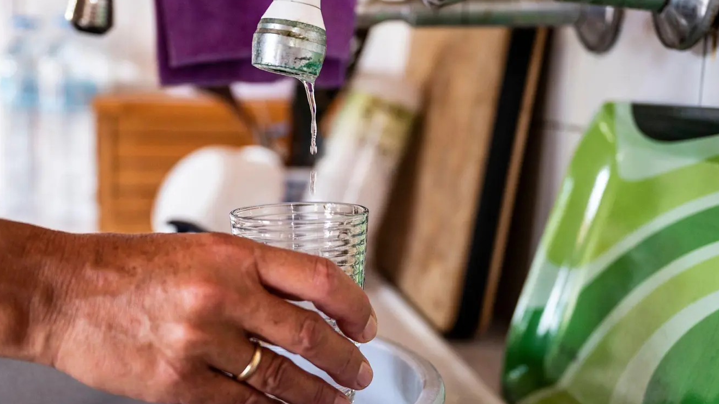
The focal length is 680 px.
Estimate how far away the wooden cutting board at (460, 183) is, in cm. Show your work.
Endpoints: (493, 29), (436, 331)
True size ≈ 33.0 cm
Size in the image = √((493 - 436)² + (331 - 29)²) = 307 px
Depth = focal length × true size / size in the image = 680 × 33.0 / 307 = 73.1 cm
